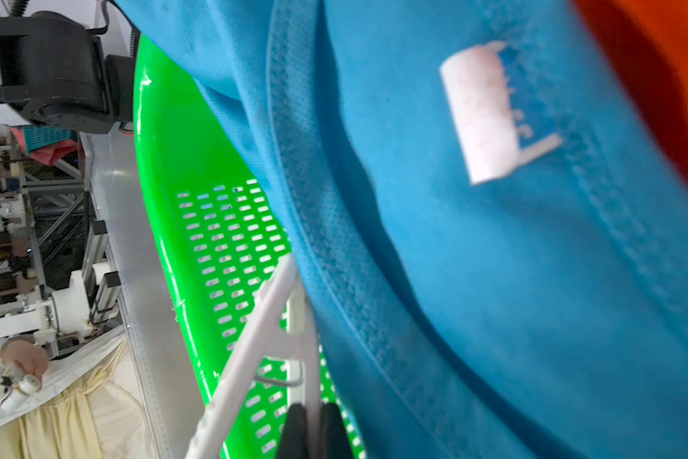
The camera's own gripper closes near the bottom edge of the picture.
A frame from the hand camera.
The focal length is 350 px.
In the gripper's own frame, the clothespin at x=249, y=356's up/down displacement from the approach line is 0.9 inches up.
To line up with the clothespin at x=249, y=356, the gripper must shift left.
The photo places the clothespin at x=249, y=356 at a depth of 3.4 inches.
